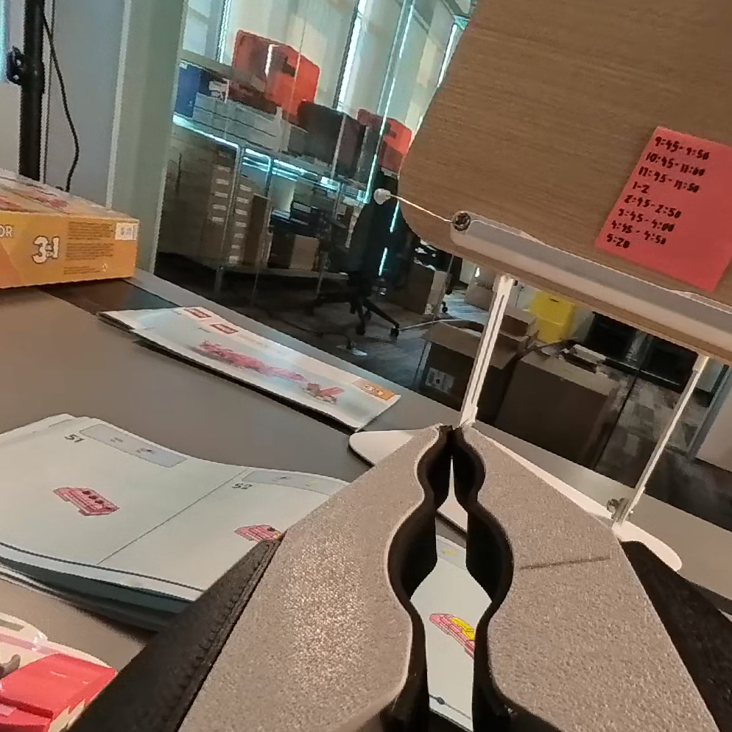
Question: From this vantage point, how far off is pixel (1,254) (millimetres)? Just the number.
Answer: 523

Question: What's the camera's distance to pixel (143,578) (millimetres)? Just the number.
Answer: 222

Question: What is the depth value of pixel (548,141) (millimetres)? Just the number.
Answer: 402

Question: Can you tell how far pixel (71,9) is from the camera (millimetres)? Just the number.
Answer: 3428

